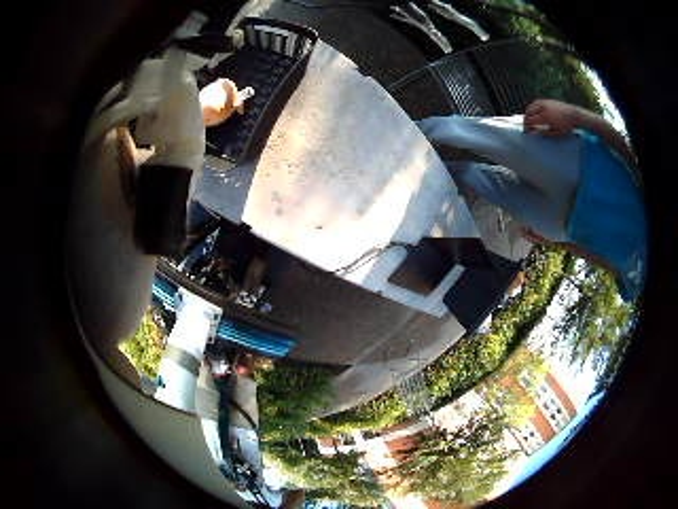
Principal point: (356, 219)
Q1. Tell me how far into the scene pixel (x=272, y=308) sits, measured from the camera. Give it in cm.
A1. Relative to the camera, pixel (x=272, y=308) sits at a depth of 114.8 centimetres.

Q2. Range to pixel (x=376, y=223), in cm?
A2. The camera sees pixel (x=376, y=223) at a depth of 54.5 centimetres.

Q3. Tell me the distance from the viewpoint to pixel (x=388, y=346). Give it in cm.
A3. Measured from the camera, pixel (x=388, y=346) is 192.1 centimetres away.

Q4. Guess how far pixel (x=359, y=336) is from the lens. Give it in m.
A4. In this image, the depth of pixel (x=359, y=336) is roughly 1.600 metres.

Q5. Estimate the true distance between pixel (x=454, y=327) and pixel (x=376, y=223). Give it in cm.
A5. Between pixel (x=454, y=327) and pixel (x=376, y=223), the distance is 324.9 centimetres.

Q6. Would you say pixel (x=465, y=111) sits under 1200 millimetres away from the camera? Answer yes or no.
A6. Yes

